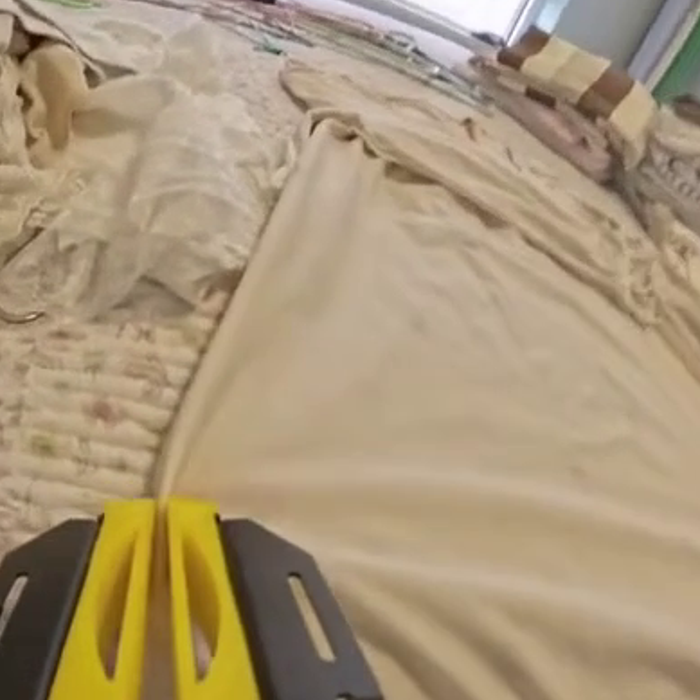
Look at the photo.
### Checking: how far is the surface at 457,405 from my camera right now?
Depth: 29.8cm.

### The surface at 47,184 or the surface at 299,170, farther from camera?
The surface at 299,170 is farther.

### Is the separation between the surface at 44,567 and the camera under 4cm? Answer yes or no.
no

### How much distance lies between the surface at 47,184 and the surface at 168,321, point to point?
roughly 10.5cm

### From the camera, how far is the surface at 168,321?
Around 21.5cm.

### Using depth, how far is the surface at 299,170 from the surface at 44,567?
I get 31.8cm.

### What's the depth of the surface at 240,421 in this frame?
That's 21.2cm.

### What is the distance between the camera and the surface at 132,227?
Estimated at 20.5cm.

